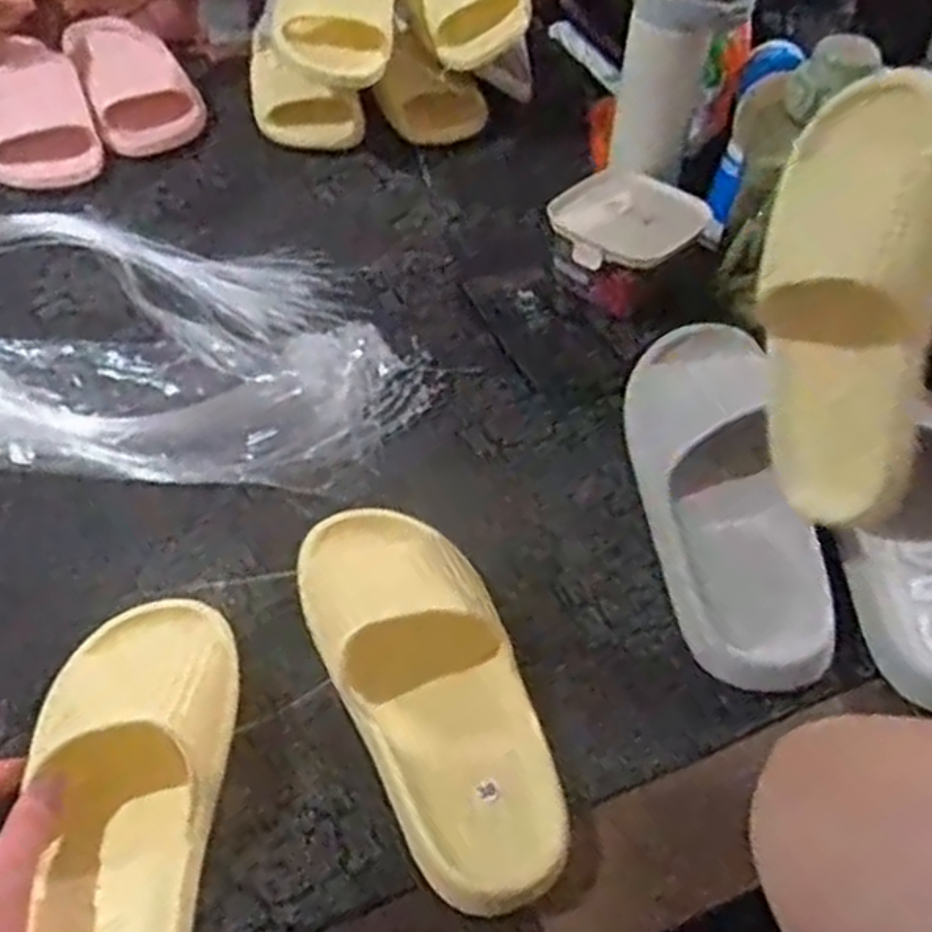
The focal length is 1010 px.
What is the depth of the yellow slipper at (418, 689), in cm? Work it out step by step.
Edges: (351, 509), (533, 904)
Physical size parallel to the image plane ≈ 24.3 cm
Apparent size = √((533 − 351)² + (904 − 509)²) = 435 px
Distance = focal length × physical size ÷ apparent size = 1010 × 24.3 ÷ 435 = 56.4 cm
